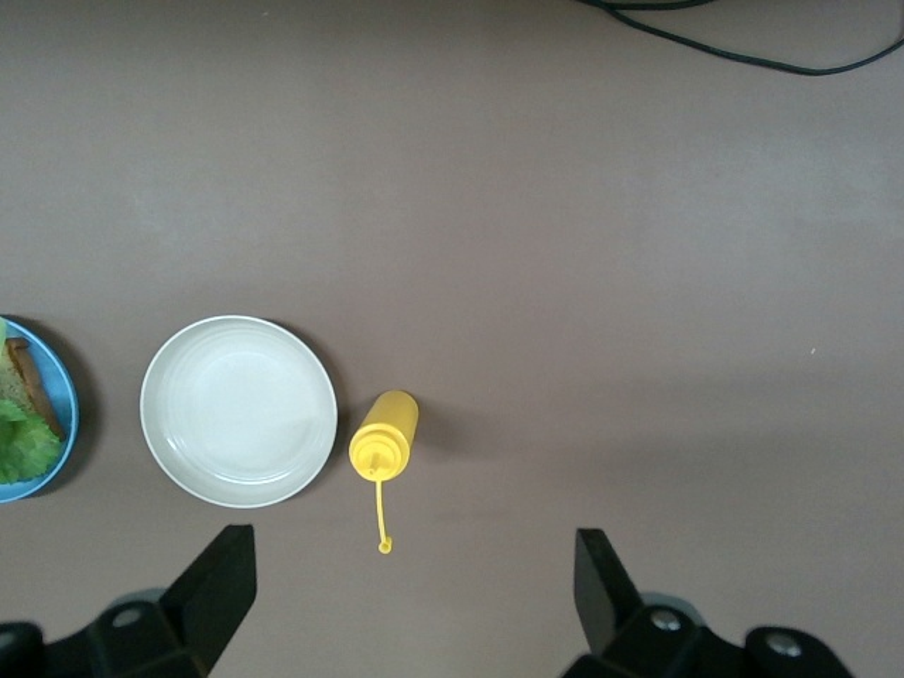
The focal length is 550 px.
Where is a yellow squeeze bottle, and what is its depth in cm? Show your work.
Location: (382, 444)
Edge pixels: (352, 463), (399, 473)
Span in pixels = √((399 - 352)² + (473 - 463)²) = 48 px
Actual span ≈ 3.7 cm
Distance from the camera = focal length × actual span / span in pixels = 550 × 3.7 / 48 = 42.4 cm
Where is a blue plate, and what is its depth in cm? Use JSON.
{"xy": [58, 382], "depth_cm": 56.0}
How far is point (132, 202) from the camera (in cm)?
54.4
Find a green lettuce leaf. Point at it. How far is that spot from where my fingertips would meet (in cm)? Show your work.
Where the fingertips would meet: pixel (419, 540), depth ≈ 16.4 cm
Green lettuce leaf: pixel (30, 445), depth ≈ 55.0 cm
Ahead = object depth - fingertip depth = 55.0 - 16.4 = 38.6 cm
Right of the fingertips ≈ -42.2 cm
Down from the fingertips ≈ 4.6 cm
Distance = √(ahead² + right² + down²) = √(38.6² + (-42.2)² + 4.6²) = 57.4 cm
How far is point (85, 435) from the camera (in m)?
0.578
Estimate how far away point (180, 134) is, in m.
0.535
